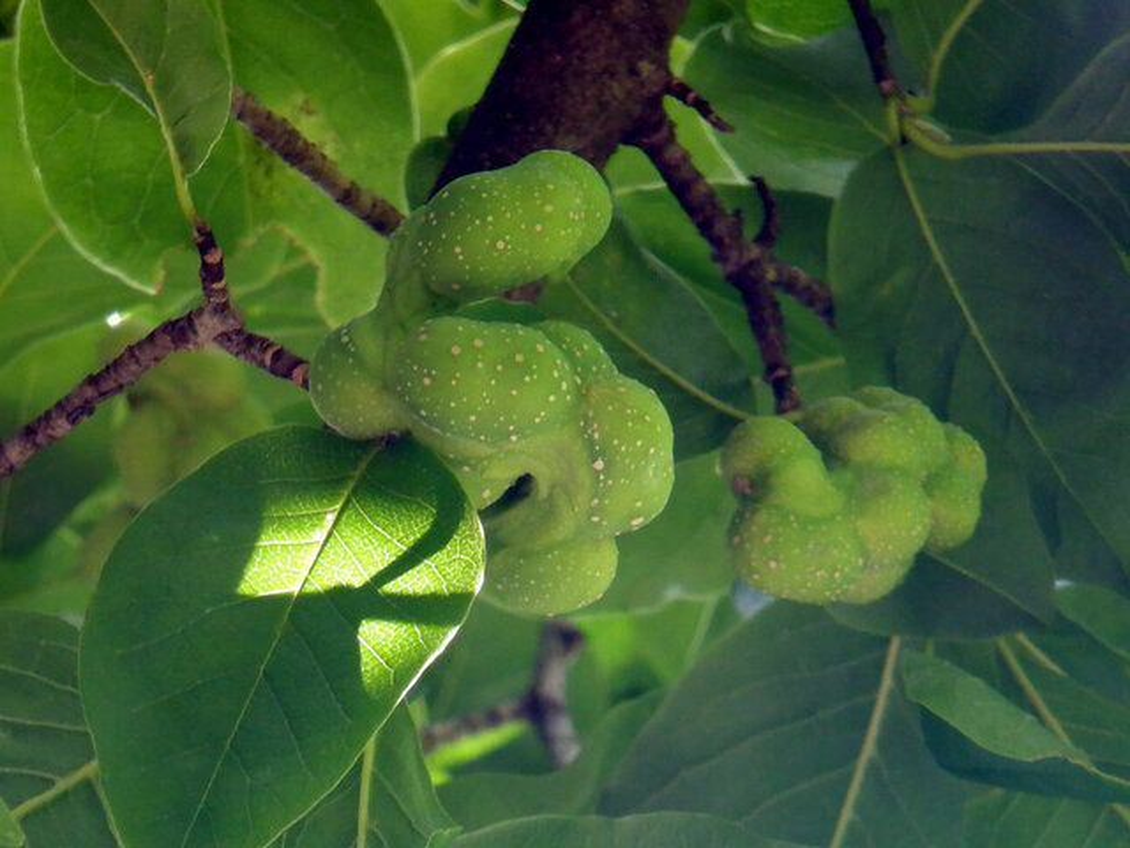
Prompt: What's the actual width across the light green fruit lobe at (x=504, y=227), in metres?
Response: 0.018 m.

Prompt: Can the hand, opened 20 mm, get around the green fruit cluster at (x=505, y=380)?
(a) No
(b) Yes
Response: (a)

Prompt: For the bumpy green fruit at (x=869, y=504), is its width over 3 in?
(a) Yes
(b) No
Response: (b)

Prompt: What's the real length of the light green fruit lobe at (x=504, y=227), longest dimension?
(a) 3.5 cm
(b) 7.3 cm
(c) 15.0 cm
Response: (a)

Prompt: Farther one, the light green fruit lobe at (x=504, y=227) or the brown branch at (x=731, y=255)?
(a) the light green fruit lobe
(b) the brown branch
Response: (b)

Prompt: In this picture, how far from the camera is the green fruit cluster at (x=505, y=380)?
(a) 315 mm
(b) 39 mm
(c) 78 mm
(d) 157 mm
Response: (a)

